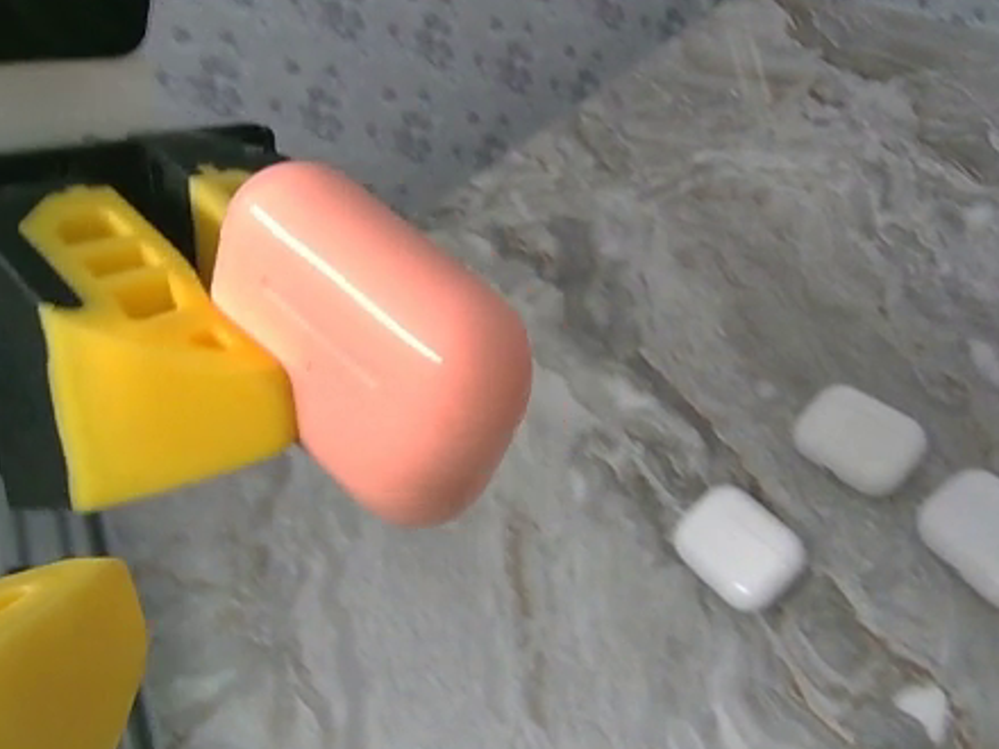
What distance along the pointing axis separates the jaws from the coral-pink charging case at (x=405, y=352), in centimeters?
Around 3.7 cm to go.
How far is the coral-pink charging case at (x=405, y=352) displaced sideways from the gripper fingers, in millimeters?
Roughly 24 mm left for the coral-pink charging case at (x=405, y=352).
